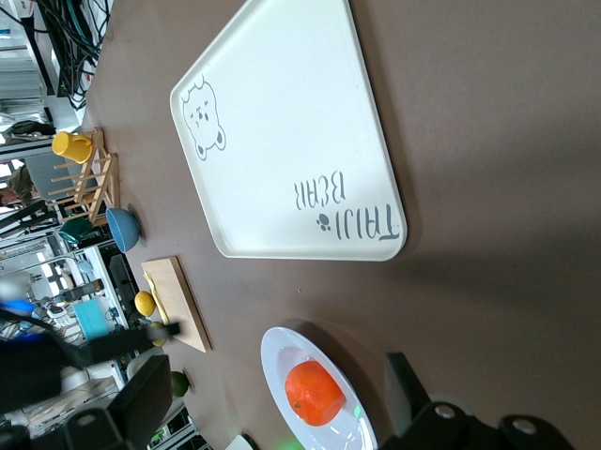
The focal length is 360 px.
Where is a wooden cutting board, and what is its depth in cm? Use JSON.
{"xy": [165, 272], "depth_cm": 89.6}
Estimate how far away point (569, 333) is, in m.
0.227
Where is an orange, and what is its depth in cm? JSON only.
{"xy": [315, 397], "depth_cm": 41.8}
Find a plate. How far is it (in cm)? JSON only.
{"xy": [286, 349], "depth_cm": 48.6}
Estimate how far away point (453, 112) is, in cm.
24.1
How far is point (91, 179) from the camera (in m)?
1.050
